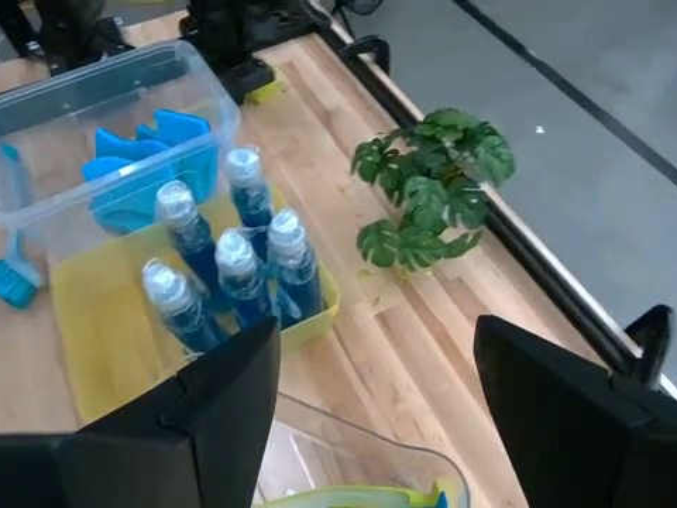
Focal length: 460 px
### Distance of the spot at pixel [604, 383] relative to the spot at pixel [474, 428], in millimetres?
Somewhere around 405 mm.

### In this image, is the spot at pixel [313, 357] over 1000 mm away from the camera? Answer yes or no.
No.

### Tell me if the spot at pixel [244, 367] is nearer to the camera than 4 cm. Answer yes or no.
No.

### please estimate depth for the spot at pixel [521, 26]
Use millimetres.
Maybe 2216 mm.

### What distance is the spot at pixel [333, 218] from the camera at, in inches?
Roughly 23 in.

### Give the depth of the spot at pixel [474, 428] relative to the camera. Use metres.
Maybe 0.44 m.

